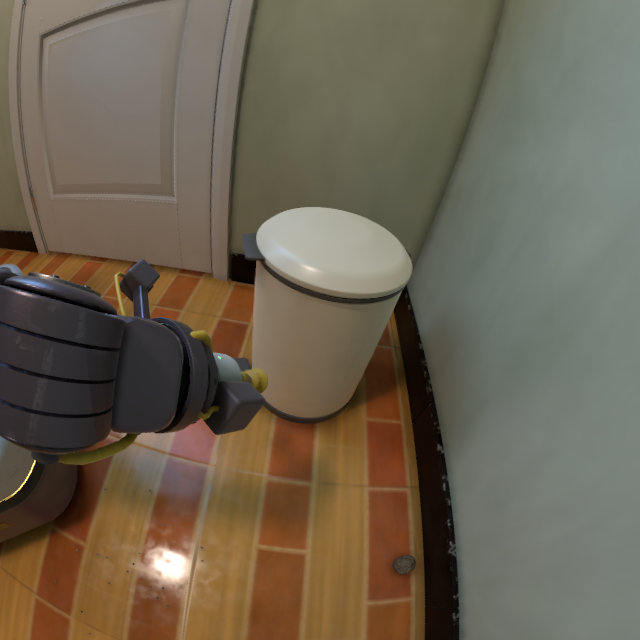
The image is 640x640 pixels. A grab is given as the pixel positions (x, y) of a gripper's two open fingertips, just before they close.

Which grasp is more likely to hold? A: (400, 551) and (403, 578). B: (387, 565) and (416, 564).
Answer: A

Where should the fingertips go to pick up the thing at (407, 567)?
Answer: [[402, 550], [402, 579]]

